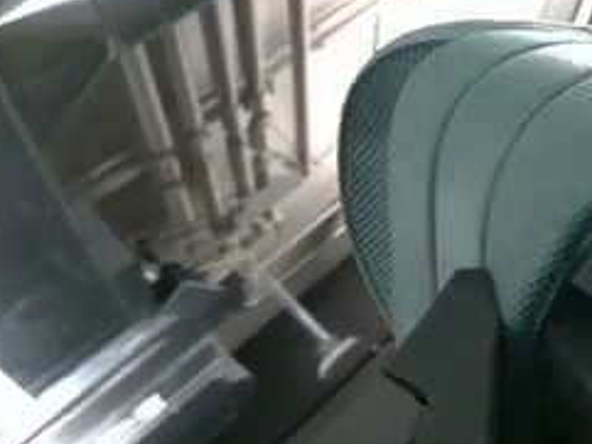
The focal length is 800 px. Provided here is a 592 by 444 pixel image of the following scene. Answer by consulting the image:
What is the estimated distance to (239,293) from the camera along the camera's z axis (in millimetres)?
3848

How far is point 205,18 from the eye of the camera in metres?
2.716

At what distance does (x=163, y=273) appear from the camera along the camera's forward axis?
10.548 feet

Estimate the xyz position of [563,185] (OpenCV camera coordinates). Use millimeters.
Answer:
(30, -4, 87)

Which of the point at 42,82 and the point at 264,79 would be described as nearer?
the point at 42,82

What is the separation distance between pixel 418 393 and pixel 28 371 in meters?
2.825

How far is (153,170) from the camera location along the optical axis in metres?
3.106

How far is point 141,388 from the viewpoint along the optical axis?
12.371 ft

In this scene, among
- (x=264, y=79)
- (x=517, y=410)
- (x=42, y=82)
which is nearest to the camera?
(x=517, y=410)

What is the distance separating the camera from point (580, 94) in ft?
0.324

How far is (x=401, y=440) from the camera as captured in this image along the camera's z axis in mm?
63

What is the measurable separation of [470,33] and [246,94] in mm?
3049

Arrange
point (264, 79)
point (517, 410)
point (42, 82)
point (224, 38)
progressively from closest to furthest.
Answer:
1. point (517, 410)
2. point (42, 82)
3. point (224, 38)
4. point (264, 79)

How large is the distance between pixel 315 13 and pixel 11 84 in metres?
1.732

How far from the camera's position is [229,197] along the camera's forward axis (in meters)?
3.591

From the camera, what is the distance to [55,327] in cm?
264.5

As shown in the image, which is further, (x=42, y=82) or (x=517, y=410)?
(x=42, y=82)

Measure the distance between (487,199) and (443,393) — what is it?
0.042 m

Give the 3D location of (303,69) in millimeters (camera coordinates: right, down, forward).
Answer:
(39, -630, 3315)

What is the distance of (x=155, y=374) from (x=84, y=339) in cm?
95.9

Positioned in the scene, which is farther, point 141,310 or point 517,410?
point 141,310

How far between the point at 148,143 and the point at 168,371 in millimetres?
1274

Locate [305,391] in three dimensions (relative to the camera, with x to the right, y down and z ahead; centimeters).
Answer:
(8.1, 99.1, 486.2)
